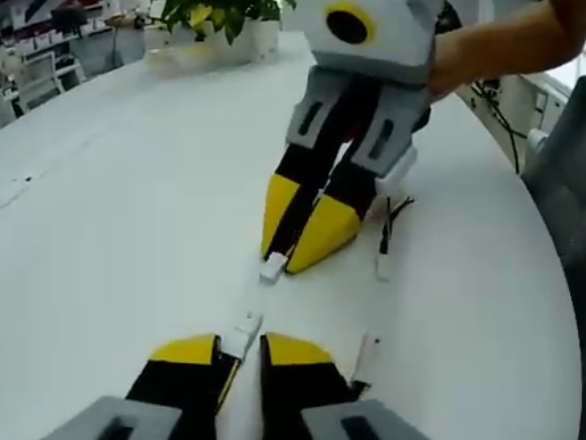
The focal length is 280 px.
Question: Tell me if pixel (478, 281) is nearer to the camera than 0.12 m.
Answer: no

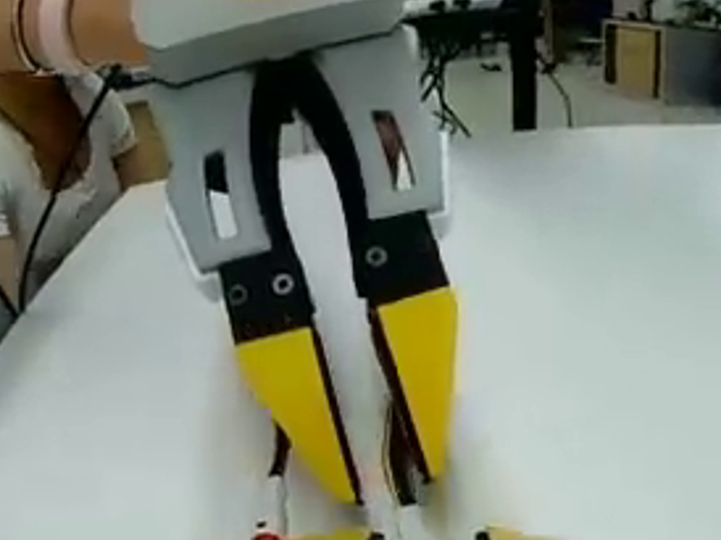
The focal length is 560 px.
Question: Tell me if pixel (409, 267) is nearer to the camera than 0.1 m.
Answer: no

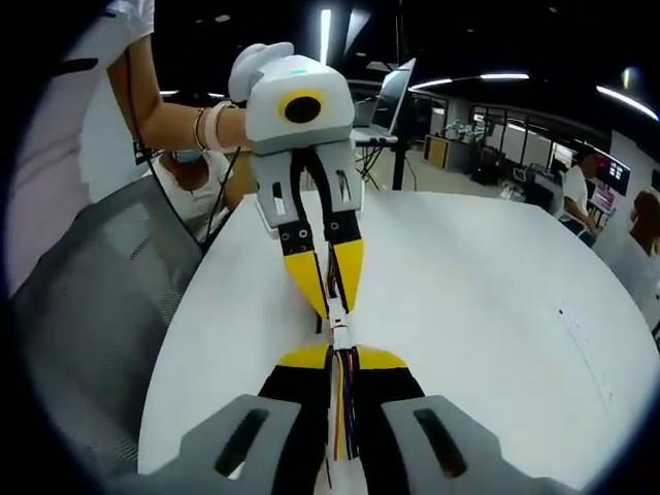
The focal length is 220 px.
Question: Tell me if pixel (508, 172) is nearer to the camera than 1.5 m.
Answer: no

